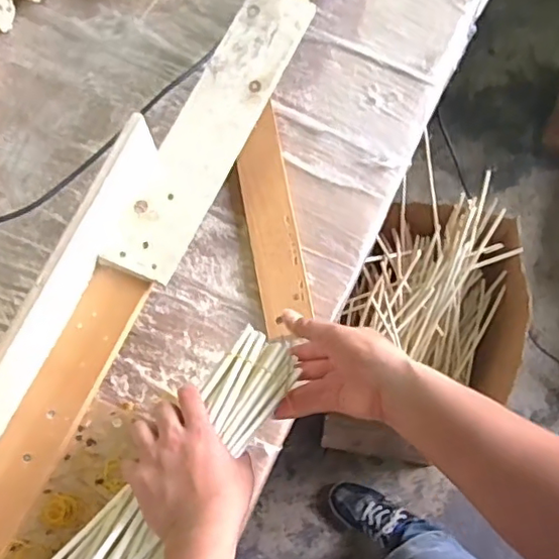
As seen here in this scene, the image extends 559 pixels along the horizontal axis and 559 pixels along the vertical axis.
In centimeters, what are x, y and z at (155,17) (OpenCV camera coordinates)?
(-17.0, -34.3, 90.1)

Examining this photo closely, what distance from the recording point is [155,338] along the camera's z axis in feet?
2.41

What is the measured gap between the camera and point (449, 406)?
459 mm

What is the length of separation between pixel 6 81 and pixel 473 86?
1.45 meters

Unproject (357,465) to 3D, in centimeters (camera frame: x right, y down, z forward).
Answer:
(18.7, 45.2, 137.9)

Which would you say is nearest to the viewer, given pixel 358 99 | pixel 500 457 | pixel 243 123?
pixel 500 457

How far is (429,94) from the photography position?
87.1cm

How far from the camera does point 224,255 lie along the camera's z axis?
30.69 inches

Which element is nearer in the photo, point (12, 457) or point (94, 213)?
point (12, 457)

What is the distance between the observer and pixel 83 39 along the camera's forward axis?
0.91 m

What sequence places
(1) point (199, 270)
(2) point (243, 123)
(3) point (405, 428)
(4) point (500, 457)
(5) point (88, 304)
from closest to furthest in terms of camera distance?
1. (4) point (500, 457)
2. (3) point (405, 428)
3. (5) point (88, 304)
4. (2) point (243, 123)
5. (1) point (199, 270)

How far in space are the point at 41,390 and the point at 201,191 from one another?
0.26 m

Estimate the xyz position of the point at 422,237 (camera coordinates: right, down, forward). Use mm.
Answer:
(264, -66, 1149)

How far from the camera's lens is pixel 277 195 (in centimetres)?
79.3

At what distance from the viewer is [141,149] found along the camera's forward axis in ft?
2.20

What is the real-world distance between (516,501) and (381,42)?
68.2 centimetres

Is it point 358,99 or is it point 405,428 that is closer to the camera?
point 405,428

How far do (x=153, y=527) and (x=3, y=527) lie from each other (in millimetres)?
169

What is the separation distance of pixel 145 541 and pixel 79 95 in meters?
0.64

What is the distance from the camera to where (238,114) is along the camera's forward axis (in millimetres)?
691

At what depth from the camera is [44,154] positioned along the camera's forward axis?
2.826ft

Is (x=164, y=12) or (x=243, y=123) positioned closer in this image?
(x=243, y=123)

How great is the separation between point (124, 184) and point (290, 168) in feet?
0.81
